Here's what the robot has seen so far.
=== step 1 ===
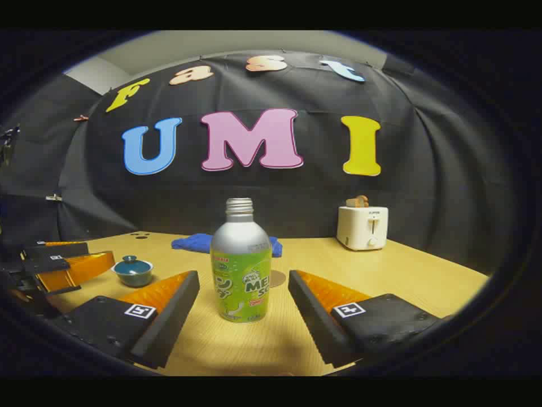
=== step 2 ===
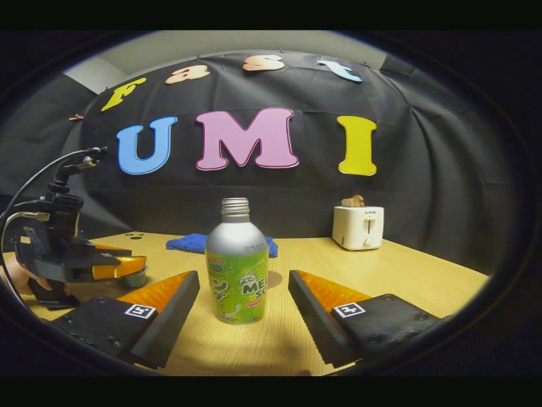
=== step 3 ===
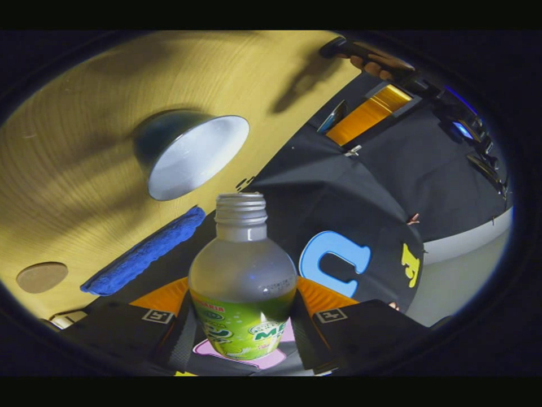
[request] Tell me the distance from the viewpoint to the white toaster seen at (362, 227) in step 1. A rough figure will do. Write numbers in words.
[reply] forty-eight centimetres
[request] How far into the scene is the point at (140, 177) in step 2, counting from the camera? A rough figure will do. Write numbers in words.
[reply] sixty centimetres
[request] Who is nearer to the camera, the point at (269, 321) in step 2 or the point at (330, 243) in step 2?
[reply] the point at (269, 321) in step 2
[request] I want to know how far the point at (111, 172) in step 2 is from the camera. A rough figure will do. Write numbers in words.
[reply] fifty-six centimetres
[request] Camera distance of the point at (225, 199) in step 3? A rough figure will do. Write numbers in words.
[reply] nine centimetres
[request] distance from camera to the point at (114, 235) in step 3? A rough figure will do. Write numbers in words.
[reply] nineteen centimetres
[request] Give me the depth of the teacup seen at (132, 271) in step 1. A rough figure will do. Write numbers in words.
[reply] twenty-two centimetres
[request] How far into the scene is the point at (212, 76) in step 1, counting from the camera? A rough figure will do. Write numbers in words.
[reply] fifty-eight centimetres
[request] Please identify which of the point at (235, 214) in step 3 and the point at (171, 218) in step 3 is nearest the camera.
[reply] the point at (235, 214) in step 3
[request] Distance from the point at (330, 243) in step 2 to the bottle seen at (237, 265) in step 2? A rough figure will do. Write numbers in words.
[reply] fifty-three centimetres
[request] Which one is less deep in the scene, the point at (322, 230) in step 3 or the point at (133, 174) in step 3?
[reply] the point at (133, 174) in step 3
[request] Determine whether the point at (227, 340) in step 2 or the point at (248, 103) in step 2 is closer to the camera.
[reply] the point at (227, 340) in step 2
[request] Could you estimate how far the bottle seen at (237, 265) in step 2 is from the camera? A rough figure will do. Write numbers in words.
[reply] sixteen centimetres
